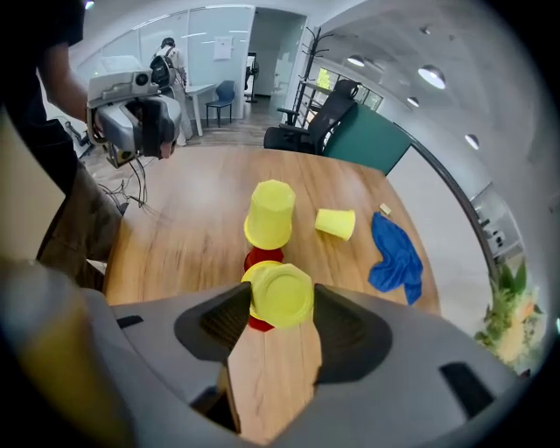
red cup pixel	(258, 324)
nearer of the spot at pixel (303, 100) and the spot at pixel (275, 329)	spot at pixel (275, 329)
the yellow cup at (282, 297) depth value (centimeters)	10.3
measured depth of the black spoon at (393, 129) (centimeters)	Not found
